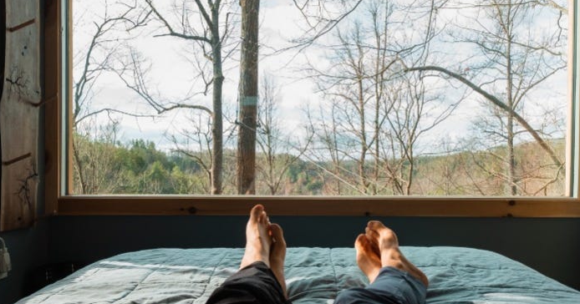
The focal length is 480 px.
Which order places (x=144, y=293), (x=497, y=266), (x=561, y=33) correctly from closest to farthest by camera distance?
(x=144, y=293) → (x=497, y=266) → (x=561, y=33)

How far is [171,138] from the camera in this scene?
263cm

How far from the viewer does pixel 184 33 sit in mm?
2603

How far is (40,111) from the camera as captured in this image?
252cm

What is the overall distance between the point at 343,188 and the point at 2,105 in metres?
1.65

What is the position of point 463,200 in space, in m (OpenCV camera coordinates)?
(0.89, 0.25, 2.45)

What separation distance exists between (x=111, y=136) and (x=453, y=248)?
1848mm

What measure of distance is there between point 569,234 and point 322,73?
1.52 meters

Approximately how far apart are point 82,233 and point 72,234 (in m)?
0.05

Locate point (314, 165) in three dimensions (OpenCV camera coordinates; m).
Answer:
(0.14, 0.07, 2.61)

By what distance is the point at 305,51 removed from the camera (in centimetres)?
258

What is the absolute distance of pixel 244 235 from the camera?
2.49 meters

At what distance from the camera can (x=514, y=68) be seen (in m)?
2.50

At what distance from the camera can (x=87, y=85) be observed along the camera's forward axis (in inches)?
104

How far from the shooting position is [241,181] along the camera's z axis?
263cm

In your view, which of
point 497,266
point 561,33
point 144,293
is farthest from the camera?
point 561,33

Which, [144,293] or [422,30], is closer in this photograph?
[144,293]

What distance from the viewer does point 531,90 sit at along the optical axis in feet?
8.26

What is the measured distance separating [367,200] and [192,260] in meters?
1.15

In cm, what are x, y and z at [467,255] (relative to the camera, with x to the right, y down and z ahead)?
(60, 35, 162)

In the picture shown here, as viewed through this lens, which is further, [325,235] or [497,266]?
[325,235]

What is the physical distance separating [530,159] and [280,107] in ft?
4.49

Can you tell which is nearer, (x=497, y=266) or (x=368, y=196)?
(x=497, y=266)
